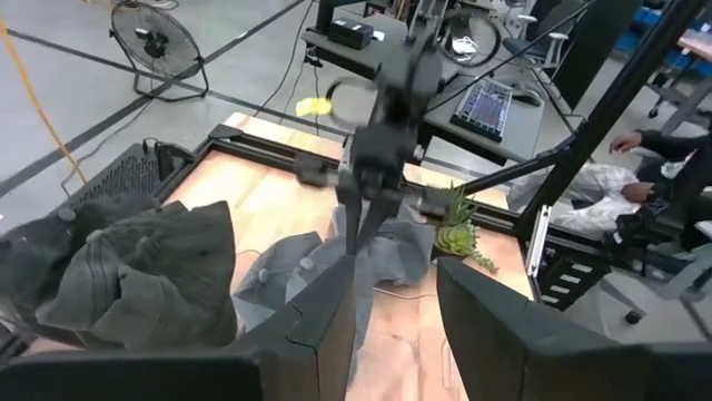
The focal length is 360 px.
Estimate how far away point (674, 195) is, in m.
0.715
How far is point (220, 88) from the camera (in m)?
2.709
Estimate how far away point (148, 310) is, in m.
0.347
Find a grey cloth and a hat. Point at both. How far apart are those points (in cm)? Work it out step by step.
Grey cloth: at (141, 299), depth ≈ 34.4 cm
Hat: at (40, 244), depth ≈ 37.0 cm
Gap in the image plane ≈ 13.1 cm
Depth gap = 37.0 - 34.4 = 2.6 cm
Straight-line distance = √(gap in the image plane² + depth gap²) = √(13.1² + 2.6²) = 13.4 cm
